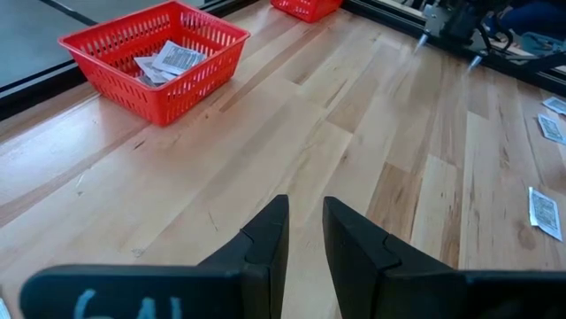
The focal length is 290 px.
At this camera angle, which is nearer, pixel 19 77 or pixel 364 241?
pixel 364 241

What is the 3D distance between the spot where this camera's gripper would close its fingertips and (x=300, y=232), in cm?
13.4

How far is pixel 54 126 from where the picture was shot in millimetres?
259

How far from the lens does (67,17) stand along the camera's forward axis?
2.008m

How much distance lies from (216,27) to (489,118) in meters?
0.404

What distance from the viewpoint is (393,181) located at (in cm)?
29.7

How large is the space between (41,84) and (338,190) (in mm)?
302

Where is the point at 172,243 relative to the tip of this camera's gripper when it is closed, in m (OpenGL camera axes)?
(-0.094, -0.040, -0.102)

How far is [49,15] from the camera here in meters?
1.986

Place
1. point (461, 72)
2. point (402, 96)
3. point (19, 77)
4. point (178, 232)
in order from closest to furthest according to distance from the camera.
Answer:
point (178, 232) < point (19, 77) < point (402, 96) < point (461, 72)

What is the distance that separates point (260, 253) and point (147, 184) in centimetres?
20.8

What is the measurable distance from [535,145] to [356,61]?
0.279 m

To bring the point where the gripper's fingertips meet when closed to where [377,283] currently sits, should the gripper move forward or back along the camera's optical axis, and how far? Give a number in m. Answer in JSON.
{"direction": "back", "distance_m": 0.049}

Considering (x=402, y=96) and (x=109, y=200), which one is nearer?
(x=109, y=200)

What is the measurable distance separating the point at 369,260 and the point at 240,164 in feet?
0.719

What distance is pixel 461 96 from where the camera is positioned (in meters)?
0.449

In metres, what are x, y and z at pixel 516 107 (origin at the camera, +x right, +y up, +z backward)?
(0.375, 0.089, -0.459)

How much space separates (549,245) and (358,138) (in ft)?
0.703

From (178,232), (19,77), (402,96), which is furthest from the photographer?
(402,96)

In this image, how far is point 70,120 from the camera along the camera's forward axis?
267 mm

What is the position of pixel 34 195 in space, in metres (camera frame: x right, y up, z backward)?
(-0.189, -0.025, -0.214)

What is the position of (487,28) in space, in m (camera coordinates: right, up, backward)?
(0.394, 0.260, -0.551)

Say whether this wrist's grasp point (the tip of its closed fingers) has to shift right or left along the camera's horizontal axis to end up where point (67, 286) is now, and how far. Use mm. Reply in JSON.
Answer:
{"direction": "left", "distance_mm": 36}

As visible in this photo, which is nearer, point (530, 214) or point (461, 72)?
point (530, 214)

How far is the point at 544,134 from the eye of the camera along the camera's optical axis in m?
0.419

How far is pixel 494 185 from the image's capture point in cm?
32.4

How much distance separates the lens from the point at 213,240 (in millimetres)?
219
